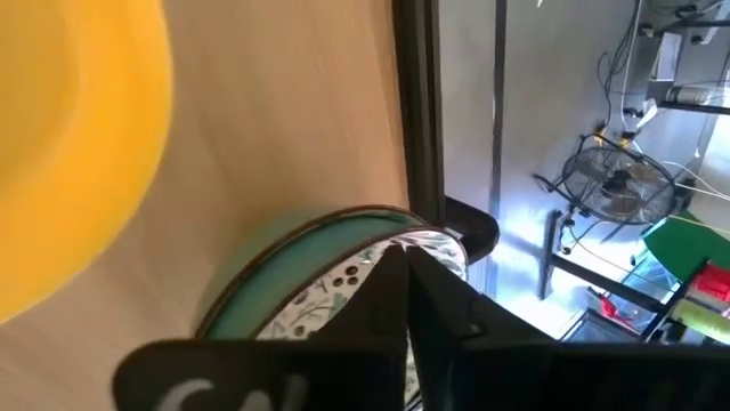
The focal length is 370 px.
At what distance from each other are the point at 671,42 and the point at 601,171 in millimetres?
1002

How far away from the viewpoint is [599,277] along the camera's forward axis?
2455 millimetres

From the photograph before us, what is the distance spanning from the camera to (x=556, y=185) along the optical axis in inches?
87.72

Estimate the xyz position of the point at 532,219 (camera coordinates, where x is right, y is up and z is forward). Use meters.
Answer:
(1.032, -0.100, 2.219)

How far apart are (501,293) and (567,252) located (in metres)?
0.741

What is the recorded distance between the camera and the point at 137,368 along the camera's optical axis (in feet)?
0.110

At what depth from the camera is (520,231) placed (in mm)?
2181

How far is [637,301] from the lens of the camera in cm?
224.4

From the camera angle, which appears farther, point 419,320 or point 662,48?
point 662,48

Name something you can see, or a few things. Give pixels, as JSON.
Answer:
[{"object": "patterned bowl", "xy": [309, 287]}, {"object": "yellow bowl", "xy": [69, 137]}]

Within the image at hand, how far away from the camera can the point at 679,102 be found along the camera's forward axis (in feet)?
8.409

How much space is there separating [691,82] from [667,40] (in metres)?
0.527

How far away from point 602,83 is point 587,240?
46.19 inches

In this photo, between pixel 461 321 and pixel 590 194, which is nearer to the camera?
pixel 461 321

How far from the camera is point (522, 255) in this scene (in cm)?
230.4

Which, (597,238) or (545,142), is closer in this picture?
(545,142)

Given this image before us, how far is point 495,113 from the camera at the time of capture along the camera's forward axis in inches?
65.37

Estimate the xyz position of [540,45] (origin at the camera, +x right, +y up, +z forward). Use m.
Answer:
(0.823, 0.732, 1.682)
